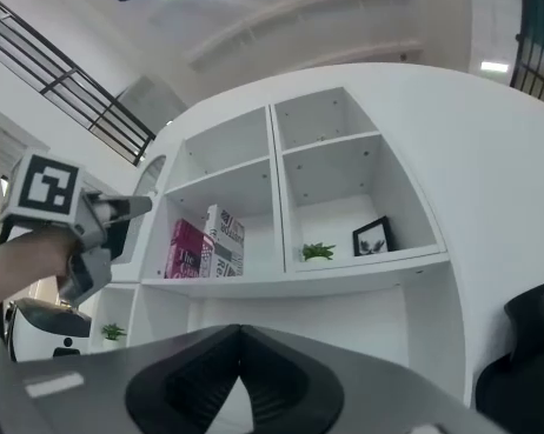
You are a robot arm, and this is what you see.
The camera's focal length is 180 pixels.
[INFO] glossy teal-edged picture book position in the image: no glossy teal-edged picture book visible
